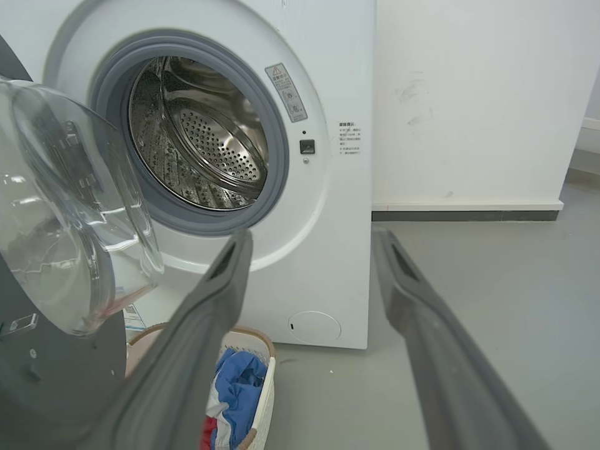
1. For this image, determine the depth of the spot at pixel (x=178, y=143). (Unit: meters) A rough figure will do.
0.89 m, roughly.
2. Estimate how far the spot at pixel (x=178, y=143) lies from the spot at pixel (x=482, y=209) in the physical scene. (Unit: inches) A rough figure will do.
Estimated: 40 in.
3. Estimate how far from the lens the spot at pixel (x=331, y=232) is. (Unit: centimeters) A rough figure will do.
The camera is 52 cm from the spot at pixel (x=331, y=232).
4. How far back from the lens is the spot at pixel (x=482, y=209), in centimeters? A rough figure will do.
Maybe 105 cm.
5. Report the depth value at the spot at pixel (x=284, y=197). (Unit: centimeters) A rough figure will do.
The spot at pixel (x=284, y=197) sits about 52 cm away.
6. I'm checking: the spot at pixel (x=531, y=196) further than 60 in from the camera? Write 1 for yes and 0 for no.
0
